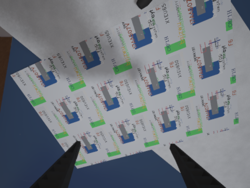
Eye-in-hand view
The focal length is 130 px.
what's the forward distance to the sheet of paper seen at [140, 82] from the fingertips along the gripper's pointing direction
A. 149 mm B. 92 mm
B
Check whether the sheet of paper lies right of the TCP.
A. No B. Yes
B
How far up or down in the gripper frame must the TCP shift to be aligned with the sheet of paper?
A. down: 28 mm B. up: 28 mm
B
